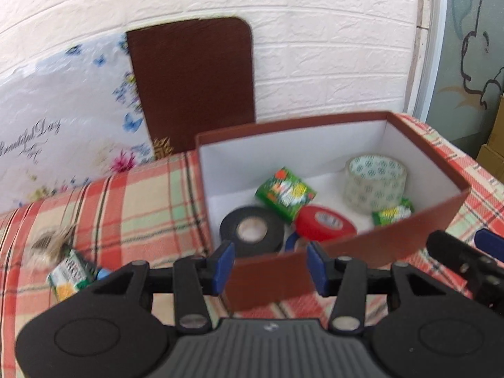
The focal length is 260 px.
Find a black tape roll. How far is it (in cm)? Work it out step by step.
Pixel: (252, 231)
Opposite edges: (220, 232), (284, 229)
Size in the image = √((284 − 220)² + (232 − 229)²) = 64 px
True size ≈ 7.3 cm
Distance = focal length × true size / size in the image = 260 × 7.3 / 64 = 29.7 cm
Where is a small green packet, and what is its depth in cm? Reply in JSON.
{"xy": [392, 213], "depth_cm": 30.7}
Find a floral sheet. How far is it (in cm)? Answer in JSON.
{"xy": [64, 116], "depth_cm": 31.9}
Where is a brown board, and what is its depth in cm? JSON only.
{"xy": [193, 77], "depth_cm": 38.9}
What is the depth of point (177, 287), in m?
0.075
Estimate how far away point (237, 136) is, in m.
0.306
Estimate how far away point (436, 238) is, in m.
0.125
